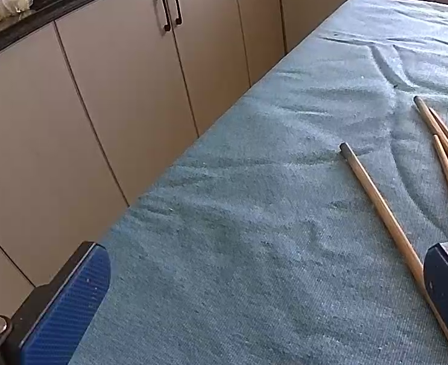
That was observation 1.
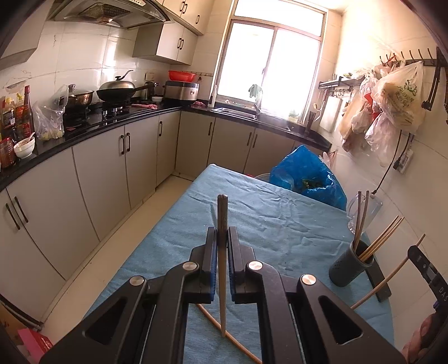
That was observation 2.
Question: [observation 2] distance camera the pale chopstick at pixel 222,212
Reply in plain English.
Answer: About 0.11 metres from the camera.

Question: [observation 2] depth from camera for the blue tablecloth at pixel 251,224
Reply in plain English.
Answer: Around 0.44 metres.

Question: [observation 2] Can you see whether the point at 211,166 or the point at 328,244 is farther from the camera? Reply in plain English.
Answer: I'd go with the point at 211,166.

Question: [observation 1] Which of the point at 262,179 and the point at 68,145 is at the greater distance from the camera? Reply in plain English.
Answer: Farther: the point at 68,145

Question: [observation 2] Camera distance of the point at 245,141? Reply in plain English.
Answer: 1.52 metres or so.

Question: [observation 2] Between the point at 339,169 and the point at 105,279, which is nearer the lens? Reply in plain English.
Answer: The nearer one is the point at 105,279.

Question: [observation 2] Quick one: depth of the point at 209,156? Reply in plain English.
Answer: The point at 209,156 sits about 1.68 metres away.

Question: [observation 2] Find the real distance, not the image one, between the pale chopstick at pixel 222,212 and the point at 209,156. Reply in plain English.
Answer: Close to 1.61 metres.

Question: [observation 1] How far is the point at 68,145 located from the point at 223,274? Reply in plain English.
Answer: I get 0.80 metres.

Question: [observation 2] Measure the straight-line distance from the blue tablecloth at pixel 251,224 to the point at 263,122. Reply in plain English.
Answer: I get 1.25 metres.

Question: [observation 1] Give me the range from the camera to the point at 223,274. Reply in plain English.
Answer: Estimated at 0.21 metres.

